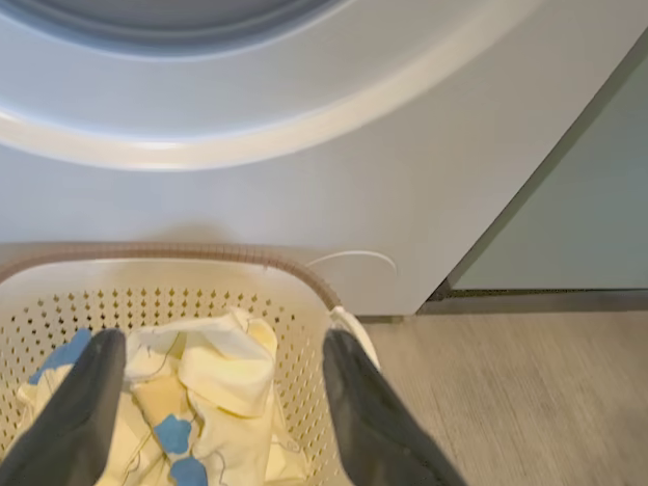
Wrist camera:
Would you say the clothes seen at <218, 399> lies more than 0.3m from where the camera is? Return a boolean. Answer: true
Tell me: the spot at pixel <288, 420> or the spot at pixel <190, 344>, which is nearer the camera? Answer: spot at pixel <190, 344>
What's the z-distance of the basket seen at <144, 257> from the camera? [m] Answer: 0.401
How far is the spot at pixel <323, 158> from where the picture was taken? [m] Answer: 0.371
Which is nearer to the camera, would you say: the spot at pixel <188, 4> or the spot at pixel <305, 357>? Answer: spot at pixel <188, 4>
